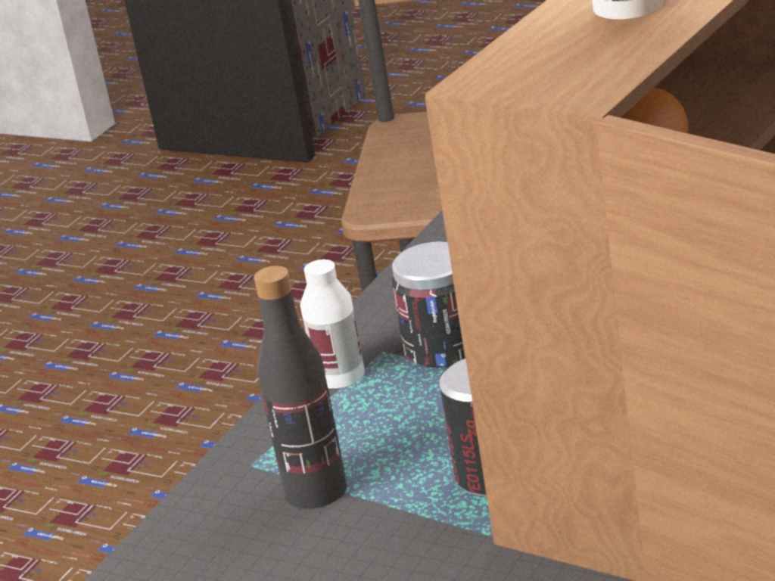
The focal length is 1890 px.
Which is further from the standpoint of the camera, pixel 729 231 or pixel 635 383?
pixel 635 383

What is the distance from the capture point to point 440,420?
6.031ft

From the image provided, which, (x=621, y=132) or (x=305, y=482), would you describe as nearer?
(x=621, y=132)

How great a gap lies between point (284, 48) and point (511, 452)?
262.7 centimetres

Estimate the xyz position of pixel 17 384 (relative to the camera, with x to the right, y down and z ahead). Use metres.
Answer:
(-0.697, 0.177, 3.562)

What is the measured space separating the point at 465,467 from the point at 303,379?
0.168 meters

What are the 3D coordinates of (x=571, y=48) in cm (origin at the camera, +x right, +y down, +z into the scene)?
(14.5, -19.0, 149.0)

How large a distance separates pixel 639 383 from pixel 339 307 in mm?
492

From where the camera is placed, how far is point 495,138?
1431 millimetres

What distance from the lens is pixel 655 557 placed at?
1.538 meters

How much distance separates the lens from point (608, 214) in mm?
1397

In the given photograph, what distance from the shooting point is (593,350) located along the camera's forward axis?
4.858 ft

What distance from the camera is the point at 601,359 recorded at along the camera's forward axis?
4.859ft

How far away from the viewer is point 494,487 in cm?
161.7

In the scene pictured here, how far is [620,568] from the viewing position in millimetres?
1581

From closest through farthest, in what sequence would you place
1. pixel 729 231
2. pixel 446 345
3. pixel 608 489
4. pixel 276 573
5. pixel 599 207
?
pixel 729 231, pixel 599 207, pixel 608 489, pixel 276 573, pixel 446 345

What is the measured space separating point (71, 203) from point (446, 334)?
8.145 feet
